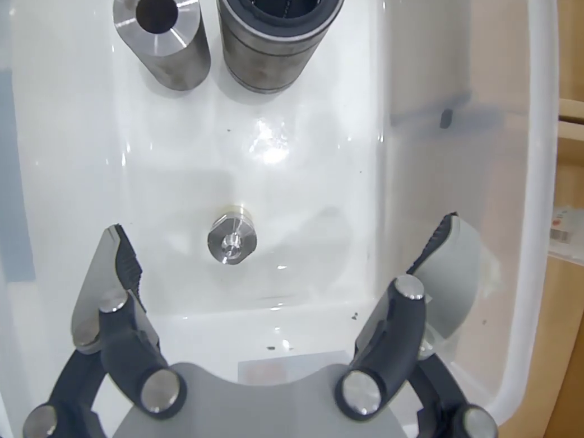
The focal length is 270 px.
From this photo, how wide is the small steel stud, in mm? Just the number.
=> 26
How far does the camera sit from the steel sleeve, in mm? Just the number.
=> 121
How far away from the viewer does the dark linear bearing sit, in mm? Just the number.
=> 129
